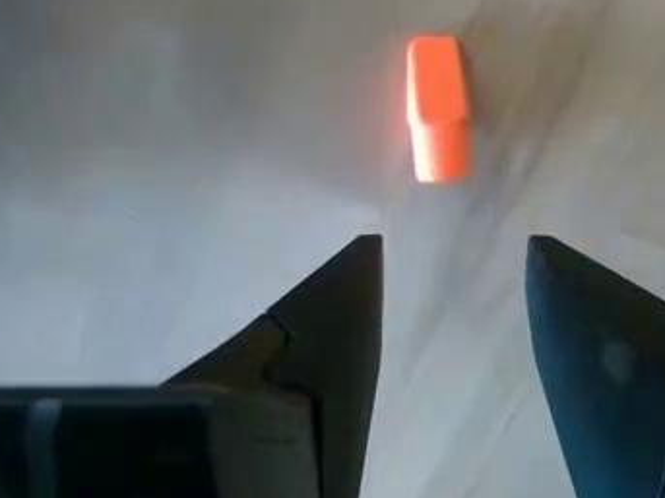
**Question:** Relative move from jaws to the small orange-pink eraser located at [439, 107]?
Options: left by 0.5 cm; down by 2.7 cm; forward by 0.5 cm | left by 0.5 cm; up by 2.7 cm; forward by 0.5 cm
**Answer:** left by 0.5 cm; up by 2.7 cm; forward by 0.5 cm

